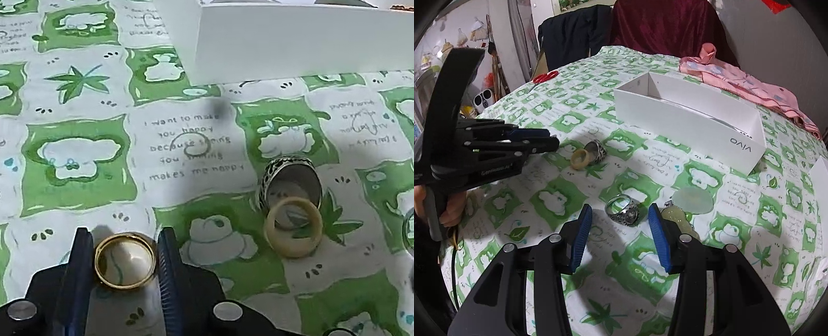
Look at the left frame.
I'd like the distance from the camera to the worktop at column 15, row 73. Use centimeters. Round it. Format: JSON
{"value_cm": 17}

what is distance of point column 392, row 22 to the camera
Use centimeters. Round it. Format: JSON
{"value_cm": 19}

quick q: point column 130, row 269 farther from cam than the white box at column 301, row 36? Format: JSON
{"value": false}

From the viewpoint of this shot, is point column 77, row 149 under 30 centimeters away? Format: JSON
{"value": true}

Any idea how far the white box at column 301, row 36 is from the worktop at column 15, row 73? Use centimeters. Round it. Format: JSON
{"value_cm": 15}

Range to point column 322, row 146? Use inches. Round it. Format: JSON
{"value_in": 7}

